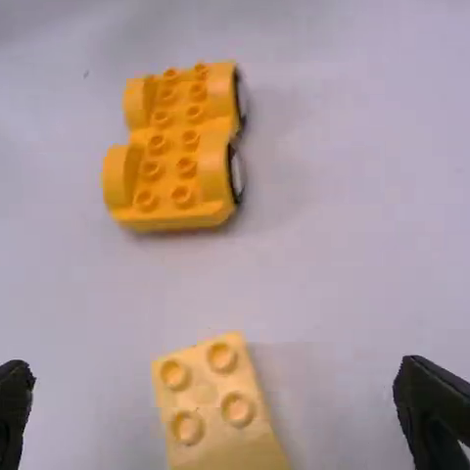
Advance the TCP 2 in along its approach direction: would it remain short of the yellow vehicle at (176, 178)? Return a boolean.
True
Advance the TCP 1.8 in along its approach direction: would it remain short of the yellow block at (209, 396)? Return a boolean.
False
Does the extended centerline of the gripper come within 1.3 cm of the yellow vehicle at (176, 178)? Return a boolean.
False
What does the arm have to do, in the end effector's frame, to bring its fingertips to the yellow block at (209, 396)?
Left 0.1 in / down 1.0 in / forward 0.7 in
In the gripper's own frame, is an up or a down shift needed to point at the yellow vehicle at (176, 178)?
Up
